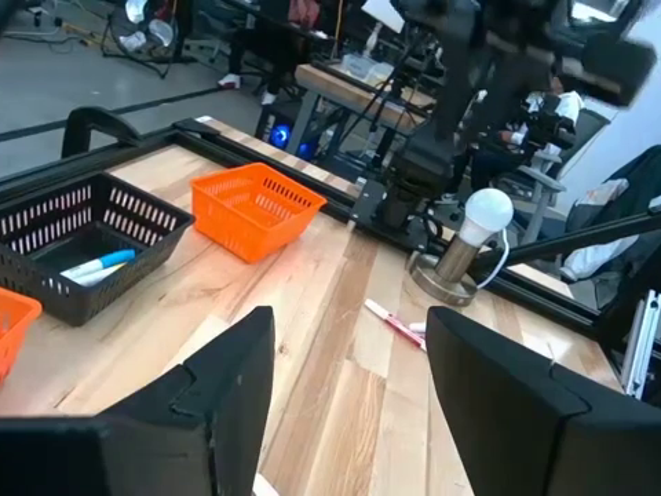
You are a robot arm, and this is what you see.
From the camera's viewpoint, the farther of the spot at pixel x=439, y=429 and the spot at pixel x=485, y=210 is the spot at pixel x=485, y=210.
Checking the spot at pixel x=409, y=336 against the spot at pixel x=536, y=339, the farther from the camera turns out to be the spot at pixel x=536, y=339.
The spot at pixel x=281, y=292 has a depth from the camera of 47.6 centimeters.
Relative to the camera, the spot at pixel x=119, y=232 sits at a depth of 44.2 centimeters.
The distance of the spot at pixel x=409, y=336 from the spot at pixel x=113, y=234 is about 32.9 centimeters.
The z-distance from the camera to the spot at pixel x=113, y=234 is 44.0 centimeters.
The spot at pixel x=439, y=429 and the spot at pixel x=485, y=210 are 28.8 centimeters apart.
